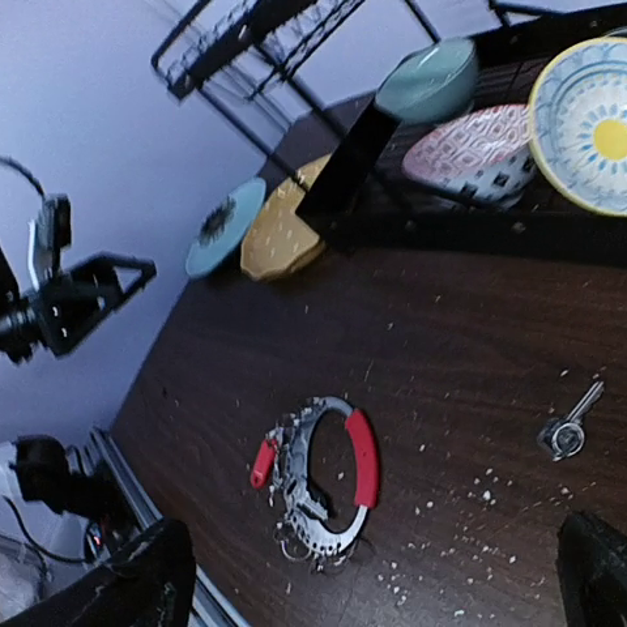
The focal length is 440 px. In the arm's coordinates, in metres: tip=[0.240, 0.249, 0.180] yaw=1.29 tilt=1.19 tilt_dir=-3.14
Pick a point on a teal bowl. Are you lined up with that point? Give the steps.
Teal bowl: pixel (431, 88)
Where the gripper would land if it went straight down: (558, 571)
Gap right in the image ~ 0.017 m (measured parallel to the ground, though from here the point appears left of the landing spot)
Gap up in the image ~ 0.403 m
Image right, in the arm's axes = (cos(yaw), sin(yaw)) = (cos(1.29), sin(1.29)) = (0.277, 0.961)
Image up, in the arm's axes = (-sin(yaw), cos(yaw)) = (-0.961, 0.277)
Move = gap right * image right + gap up * image up = 0.017 * (0.277, 0.961) + 0.403 * (-0.961, 0.277) = (-0.383, 0.128) m
New position = tip + move = (0.240, 0.249) + (-0.383, 0.128) = (-0.143, 0.377) m
Distance to move = sqrt((-0.383)**2 + 0.128**2) = 0.404 m
Lined up (within 0.02 m)? 0.404 >= 0.02, so no
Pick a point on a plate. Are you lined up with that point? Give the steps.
Plate: pixel (619, 118)
Where the gripper would land if it went straight down: (558, 571)
Gap right in the image ~ 0.143 m
Gap up in the image ~ 0.260 m
Image right, in the arm's axes = (cos(yaw), sin(yaw)) = (cos(1.29), sin(1.29)) = (0.277, 0.961)
Image up, in the arm's axes = (-sin(yaw), cos(yaw)) = (-0.961, 0.277)
Move = gap right * image right + gap up * image up = 0.143 * (0.277, 0.961) + 0.260 * (-0.961, 0.277) = (-0.210, 0.209) m
New position = tip + move = (0.240, 0.249) + (-0.210, 0.209) = (0.030, 0.458) m
Distance to move = sqrt((-0.210)**2 + 0.209**2) = 0.296 m
Lined up (within 0.02 m)? 0.296 >= 0.02, so no
